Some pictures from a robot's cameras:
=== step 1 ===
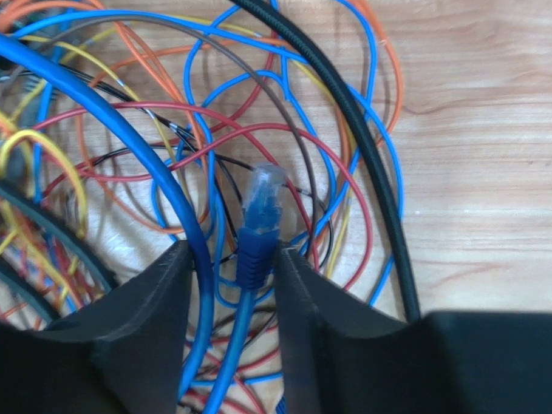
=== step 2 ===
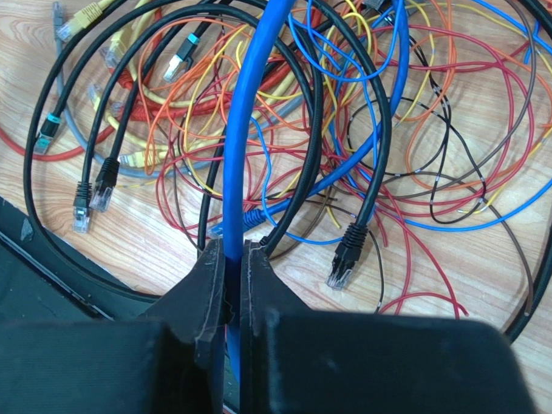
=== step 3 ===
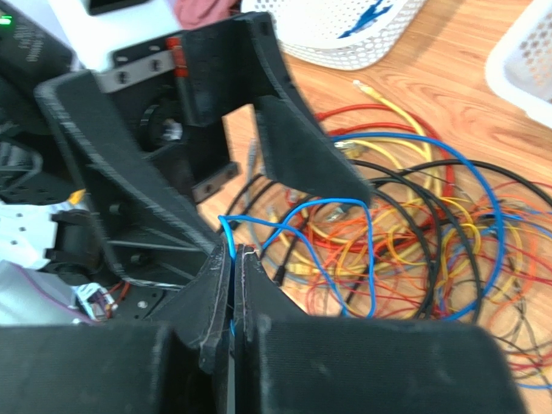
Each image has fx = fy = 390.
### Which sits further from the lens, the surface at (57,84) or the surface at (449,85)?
The surface at (449,85).

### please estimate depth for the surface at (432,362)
3.3 cm.

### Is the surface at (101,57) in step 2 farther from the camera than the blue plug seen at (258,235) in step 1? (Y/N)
Y.

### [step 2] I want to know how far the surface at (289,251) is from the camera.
27.2 cm.

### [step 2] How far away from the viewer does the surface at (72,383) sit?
2.9 cm.

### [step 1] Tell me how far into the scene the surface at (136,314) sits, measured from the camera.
7.7 cm.

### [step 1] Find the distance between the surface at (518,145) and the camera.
15.7 cm.

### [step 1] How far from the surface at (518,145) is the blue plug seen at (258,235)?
10.5 cm.

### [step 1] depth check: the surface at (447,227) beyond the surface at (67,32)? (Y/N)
Y.

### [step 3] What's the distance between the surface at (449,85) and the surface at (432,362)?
54.4 cm.

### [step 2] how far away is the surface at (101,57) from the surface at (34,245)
19.1 cm.

